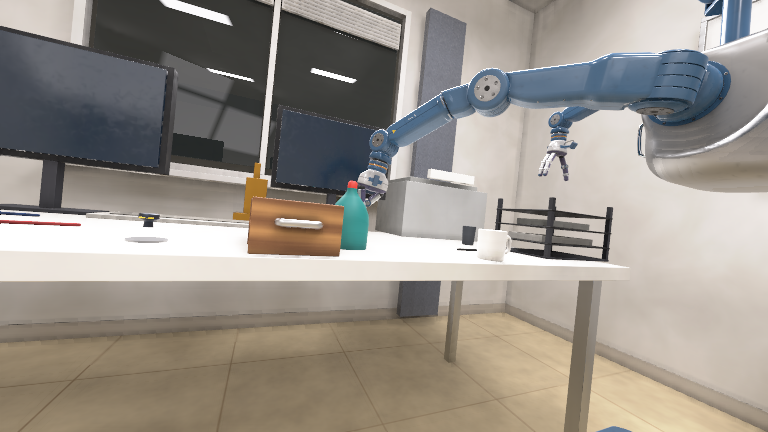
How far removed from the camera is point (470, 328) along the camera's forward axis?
7.442ft

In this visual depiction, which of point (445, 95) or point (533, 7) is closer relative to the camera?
point (445, 95)

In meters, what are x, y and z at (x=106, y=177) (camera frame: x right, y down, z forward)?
(-1.547, -0.215, 1.577)

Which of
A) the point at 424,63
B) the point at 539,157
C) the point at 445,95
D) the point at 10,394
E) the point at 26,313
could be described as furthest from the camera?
the point at 539,157

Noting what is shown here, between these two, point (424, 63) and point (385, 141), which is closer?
point (385, 141)

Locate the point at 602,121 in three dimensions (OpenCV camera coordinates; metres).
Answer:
(1.638, -0.708, 2.121)

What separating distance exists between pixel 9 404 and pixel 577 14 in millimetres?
4071

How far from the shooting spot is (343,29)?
78.23 inches

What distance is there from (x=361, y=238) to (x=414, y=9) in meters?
2.315

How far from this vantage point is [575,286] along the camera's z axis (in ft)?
7.198

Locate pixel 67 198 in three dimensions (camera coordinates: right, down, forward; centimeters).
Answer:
(-169.8, -9.4, 151.8)

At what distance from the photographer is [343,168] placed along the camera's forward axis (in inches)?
49.92

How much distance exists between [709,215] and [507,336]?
140.3 cm

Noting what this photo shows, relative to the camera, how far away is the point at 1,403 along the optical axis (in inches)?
41.50

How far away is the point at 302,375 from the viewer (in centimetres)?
141.4

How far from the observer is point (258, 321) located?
6.258 feet

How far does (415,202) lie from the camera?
1.428 meters

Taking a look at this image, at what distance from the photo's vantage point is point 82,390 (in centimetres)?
116.2

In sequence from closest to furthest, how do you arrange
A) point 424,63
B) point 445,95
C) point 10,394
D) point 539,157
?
point 445,95 < point 10,394 < point 424,63 < point 539,157

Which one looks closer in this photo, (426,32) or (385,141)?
(385,141)

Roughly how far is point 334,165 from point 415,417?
44.59 inches

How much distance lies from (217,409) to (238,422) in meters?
0.126

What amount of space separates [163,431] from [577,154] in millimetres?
2938
